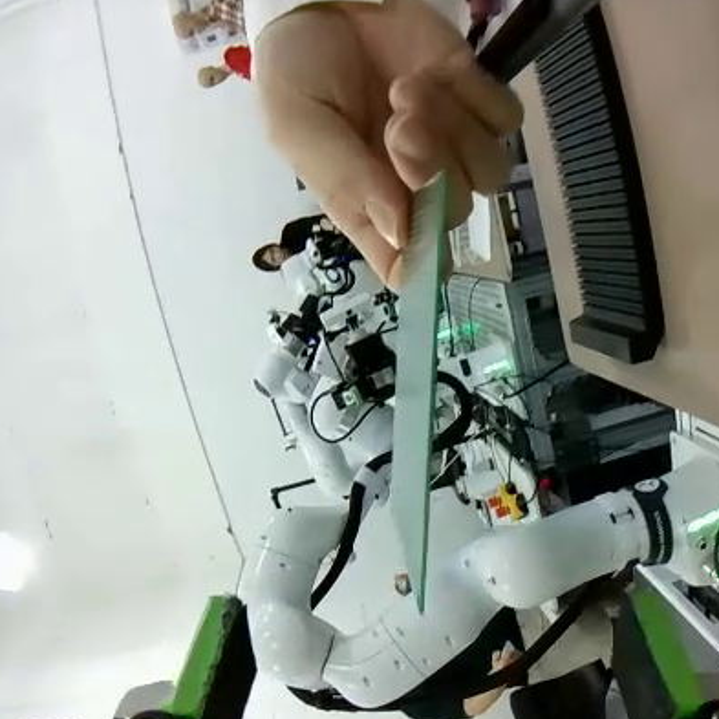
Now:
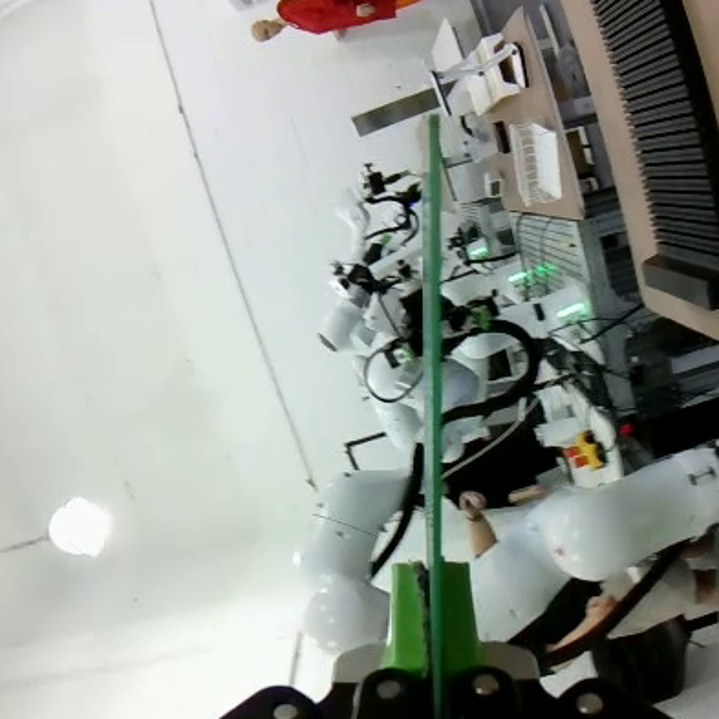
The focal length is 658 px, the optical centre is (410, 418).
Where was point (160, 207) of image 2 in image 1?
[94, 247]
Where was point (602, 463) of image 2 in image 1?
[523, 513]
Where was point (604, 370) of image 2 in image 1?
[526, 424]
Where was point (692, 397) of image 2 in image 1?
[610, 452]
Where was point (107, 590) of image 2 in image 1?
[25, 630]
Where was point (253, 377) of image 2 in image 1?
[177, 423]
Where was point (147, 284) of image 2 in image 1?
[77, 323]
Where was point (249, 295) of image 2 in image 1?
[177, 340]
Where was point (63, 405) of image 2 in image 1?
out of view
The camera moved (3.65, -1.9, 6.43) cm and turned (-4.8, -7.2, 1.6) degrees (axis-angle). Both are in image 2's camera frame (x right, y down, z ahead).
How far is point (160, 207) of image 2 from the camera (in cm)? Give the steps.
In image 1: (94, 247)
Lens distortion: too large to triangulate
Depth by eye ≈ 461.1 cm
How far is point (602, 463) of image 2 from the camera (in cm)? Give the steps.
In image 1: (523, 513)
Lens distortion: small
Corrected for the turn = (523, 513) rotated by (4.8, 7.2, -1.6) degrees = (611, 455)
Parallax in x = 611 - 602 = 9 px, too small to triangulate
Depth by eye ≈ 203.4 cm
